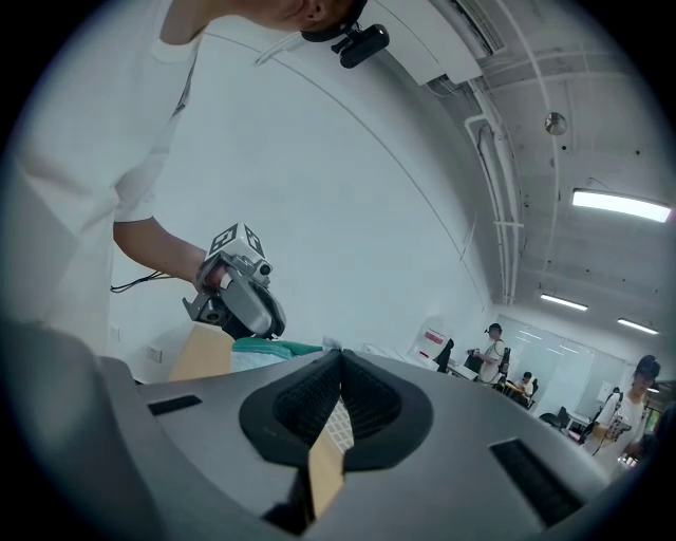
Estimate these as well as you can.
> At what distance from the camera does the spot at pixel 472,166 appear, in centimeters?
Depth: 158.2 centimeters.
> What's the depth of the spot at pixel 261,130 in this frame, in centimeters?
Depth: 58.0 centimeters.
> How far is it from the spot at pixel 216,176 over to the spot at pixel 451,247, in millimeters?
2104 millimeters or so.
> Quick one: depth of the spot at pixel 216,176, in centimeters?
It's 54.4 centimeters away.
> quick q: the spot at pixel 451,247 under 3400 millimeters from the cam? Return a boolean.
True
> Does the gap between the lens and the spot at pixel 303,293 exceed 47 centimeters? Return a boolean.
True
